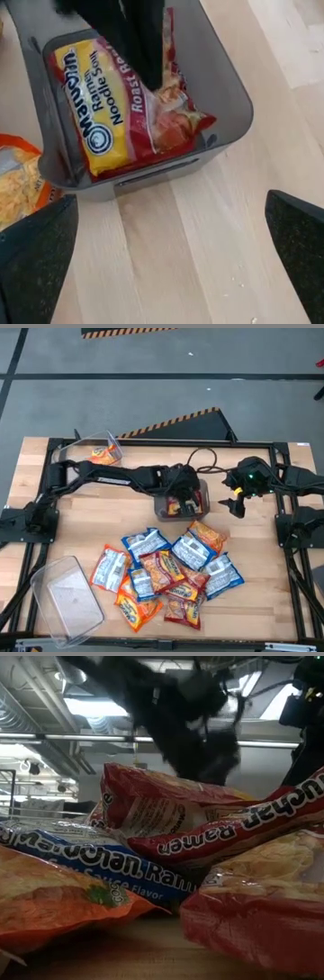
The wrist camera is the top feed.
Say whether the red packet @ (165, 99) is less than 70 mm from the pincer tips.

nope

